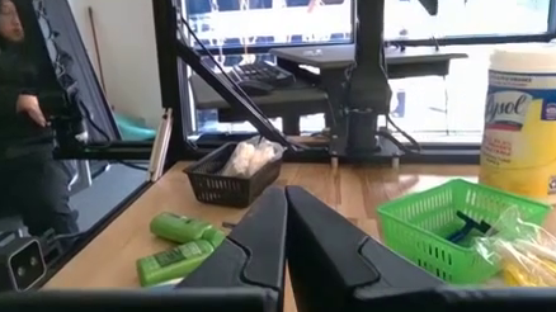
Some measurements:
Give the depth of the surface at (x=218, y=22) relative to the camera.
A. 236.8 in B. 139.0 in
B.
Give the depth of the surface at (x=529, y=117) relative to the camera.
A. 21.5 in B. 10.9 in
A.
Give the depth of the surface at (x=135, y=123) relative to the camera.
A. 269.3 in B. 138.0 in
B.
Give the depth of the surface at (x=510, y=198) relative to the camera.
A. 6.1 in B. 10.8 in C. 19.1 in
C.
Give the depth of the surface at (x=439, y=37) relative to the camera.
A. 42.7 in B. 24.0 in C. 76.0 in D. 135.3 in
D.
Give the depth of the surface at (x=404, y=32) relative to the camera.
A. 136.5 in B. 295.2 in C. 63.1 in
A.
